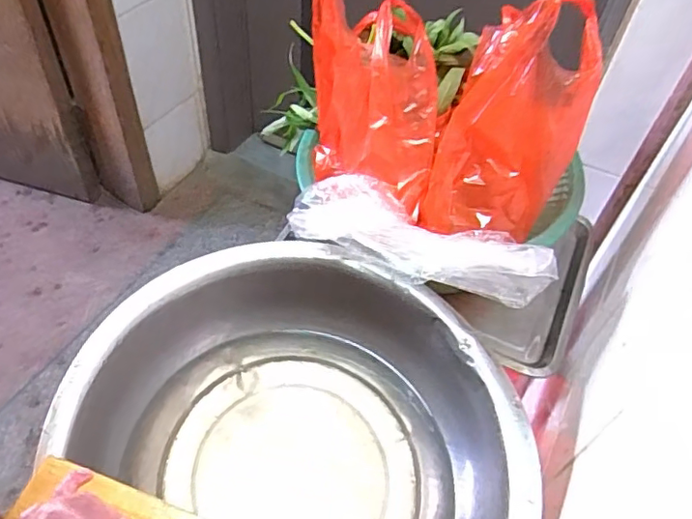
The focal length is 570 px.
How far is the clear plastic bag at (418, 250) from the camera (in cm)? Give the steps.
Opposite edges: (299, 194), (544, 289)
Physical size: about 28.3 cm
Apparent size = sqrt((544 - 299)^2 + (289 - 194)^2) = 263 px
Depth = focal length * physical size / apparent size = 570 * 28.3 / 263 = 61.3 cm
